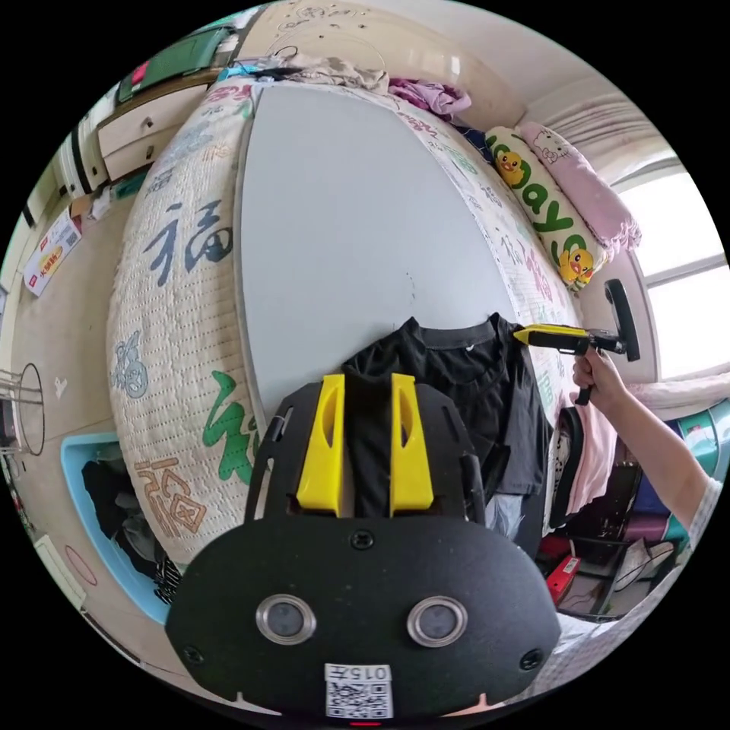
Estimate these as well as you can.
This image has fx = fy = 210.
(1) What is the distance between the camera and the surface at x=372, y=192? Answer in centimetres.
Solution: 26.8 cm.
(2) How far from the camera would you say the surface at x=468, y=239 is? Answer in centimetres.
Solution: 36.2 cm.
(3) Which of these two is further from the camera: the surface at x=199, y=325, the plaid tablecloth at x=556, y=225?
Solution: No plaid tablecloth in this image.
